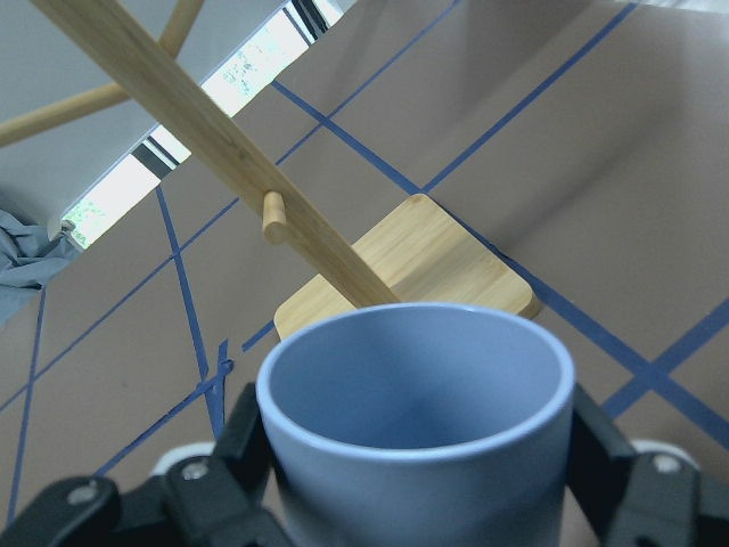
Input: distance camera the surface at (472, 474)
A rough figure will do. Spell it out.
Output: Ten centimetres
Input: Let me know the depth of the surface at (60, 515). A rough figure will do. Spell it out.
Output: Nine centimetres
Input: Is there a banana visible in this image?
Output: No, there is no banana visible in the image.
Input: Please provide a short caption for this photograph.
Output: A gripper holding a blue cup near a wooden rack and board.
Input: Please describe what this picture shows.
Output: A black gripper holds a blue, round-rimmed container above a brown surface marked with blue lines, with a wooden rack, a square wooden board, and a bunched grey-blue cloth also in view.
